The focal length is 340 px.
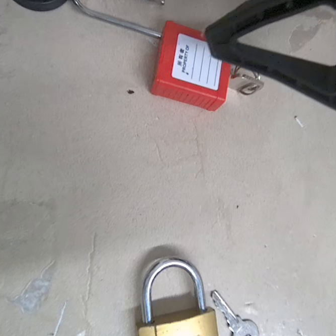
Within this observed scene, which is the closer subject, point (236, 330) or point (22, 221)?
point (22, 221)

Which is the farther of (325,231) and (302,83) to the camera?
(325,231)

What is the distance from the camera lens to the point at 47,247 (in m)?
0.192

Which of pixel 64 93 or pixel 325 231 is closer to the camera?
pixel 64 93

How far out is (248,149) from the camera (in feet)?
0.768

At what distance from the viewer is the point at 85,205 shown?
0.658ft

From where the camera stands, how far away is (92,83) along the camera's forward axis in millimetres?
213

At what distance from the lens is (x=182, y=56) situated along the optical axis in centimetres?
20.8

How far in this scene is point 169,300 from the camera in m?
0.204

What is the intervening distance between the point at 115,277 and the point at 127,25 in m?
0.147

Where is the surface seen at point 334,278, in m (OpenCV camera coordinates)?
(0.121, 0.076, 0.237)

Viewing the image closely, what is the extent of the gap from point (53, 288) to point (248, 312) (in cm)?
12.4

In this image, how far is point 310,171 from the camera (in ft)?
0.802

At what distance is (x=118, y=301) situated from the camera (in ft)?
0.646

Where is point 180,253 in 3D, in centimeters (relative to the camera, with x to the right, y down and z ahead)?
(0.8, 5.1, 21.1)

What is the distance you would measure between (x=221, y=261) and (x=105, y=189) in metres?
0.086

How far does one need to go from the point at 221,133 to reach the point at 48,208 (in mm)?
119

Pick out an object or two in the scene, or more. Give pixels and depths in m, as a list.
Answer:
- loose key (236, 327): 0.212 m
